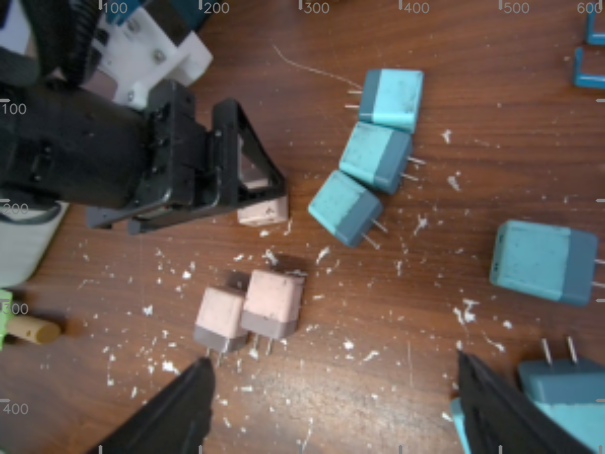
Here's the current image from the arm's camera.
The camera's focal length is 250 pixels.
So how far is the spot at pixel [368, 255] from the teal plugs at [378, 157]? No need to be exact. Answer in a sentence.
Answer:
Taking depth into account, the spot at pixel [368, 255] and the teal plugs at [378, 157] are 7 centimeters apart.
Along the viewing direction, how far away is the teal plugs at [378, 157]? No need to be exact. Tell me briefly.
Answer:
The depth of the teal plugs at [378, 157] is 19 centimeters.
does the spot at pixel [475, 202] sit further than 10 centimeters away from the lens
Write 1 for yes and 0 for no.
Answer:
1
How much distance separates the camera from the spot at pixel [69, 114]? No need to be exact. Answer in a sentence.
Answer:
The estimated depth of the spot at pixel [69, 114] from the camera is 13 centimeters.
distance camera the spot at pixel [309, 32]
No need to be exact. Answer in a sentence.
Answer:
The camera sees the spot at pixel [309, 32] at a depth of 27 centimeters.
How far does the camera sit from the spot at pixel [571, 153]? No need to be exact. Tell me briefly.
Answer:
The spot at pixel [571, 153] sits 16 centimeters from the camera.
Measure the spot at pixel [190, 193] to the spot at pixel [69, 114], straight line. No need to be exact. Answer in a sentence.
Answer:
The Euclidean distance from the spot at pixel [190, 193] to the spot at pixel [69, 114] measures 6 centimeters.
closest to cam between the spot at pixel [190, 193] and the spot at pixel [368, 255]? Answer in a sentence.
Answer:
Depth-wise, of the spot at pixel [190, 193] and the spot at pixel [368, 255], the nearer is the spot at pixel [190, 193].
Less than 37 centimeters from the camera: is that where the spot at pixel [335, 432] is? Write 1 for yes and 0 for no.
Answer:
1
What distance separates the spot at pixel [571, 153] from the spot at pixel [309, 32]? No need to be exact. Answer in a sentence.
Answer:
The real-world distance between the spot at pixel [571, 153] and the spot at pixel [309, 32] is approximately 25 centimeters.
